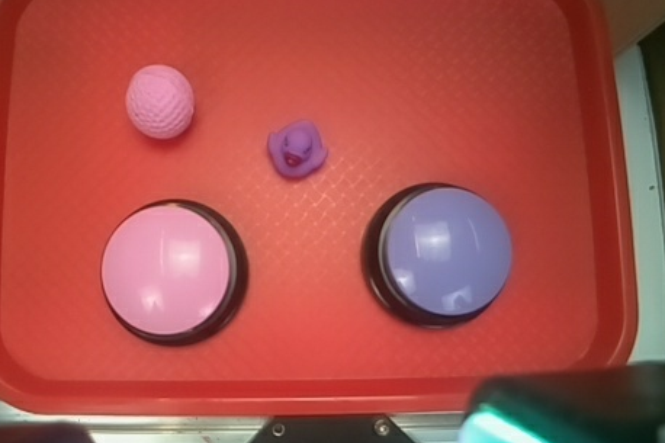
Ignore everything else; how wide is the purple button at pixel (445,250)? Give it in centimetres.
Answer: Roughly 7.3 centimetres.
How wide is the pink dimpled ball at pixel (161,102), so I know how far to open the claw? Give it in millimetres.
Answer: Roughly 38 millimetres.
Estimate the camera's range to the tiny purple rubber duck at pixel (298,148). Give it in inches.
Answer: Roughly 10.6 inches.
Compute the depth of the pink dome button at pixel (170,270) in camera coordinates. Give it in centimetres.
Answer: Roughly 25.2 centimetres.
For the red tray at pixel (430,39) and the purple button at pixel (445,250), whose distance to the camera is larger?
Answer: The red tray.
